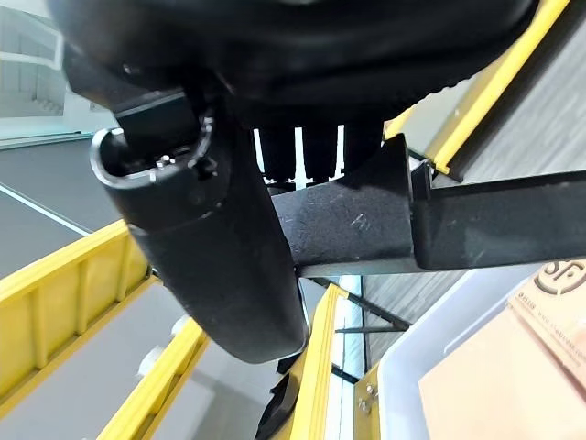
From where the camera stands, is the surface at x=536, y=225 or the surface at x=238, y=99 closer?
surface at x=238, y=99
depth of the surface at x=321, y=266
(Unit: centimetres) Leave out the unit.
9.7
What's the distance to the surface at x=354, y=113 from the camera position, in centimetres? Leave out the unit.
7.6
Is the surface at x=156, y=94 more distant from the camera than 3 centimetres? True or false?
True.
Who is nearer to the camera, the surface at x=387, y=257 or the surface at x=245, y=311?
surface at x=245, y=311
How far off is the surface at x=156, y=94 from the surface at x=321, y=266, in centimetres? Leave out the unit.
7.0
